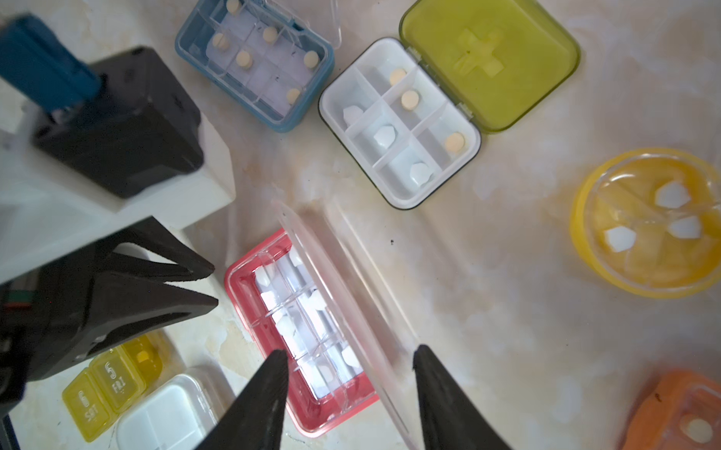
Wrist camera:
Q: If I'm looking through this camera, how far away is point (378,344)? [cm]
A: 17.5 centimetres
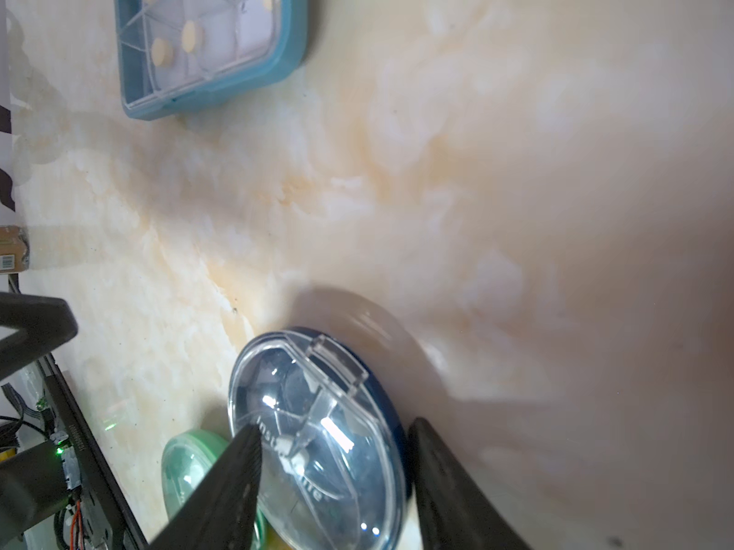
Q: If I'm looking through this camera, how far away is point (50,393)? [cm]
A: 30.8 centimetres
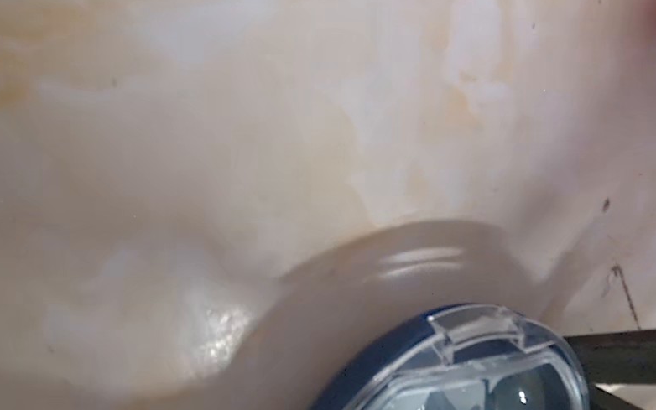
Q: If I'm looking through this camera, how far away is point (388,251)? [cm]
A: 10.5 centimetres
